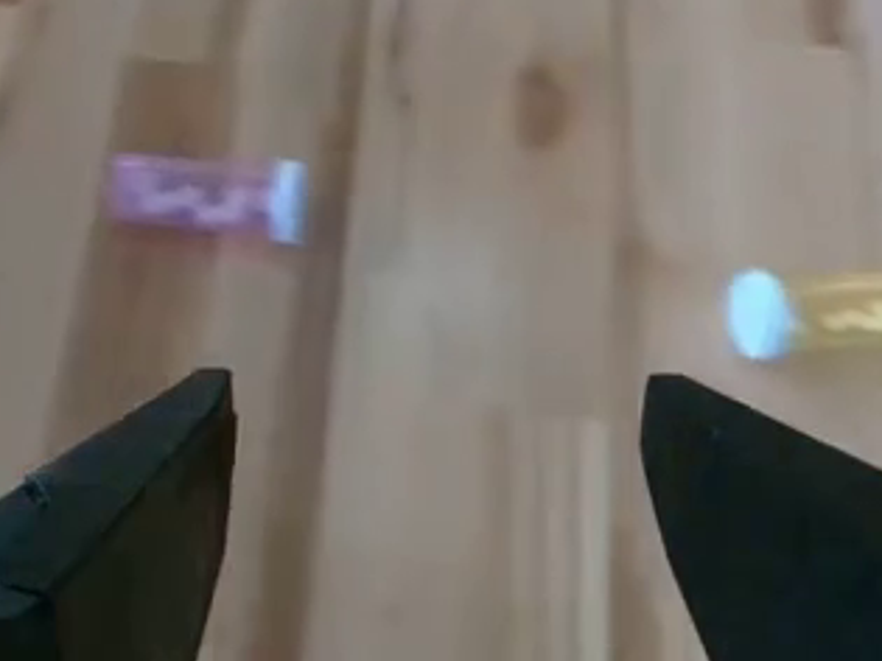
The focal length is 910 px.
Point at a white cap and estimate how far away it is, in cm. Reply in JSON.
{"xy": [757, 306], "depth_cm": 28.4}
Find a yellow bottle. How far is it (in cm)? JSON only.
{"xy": [858, 309], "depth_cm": 29.8}
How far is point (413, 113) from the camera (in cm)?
32.4
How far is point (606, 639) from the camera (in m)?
0.27
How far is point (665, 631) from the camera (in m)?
0.27
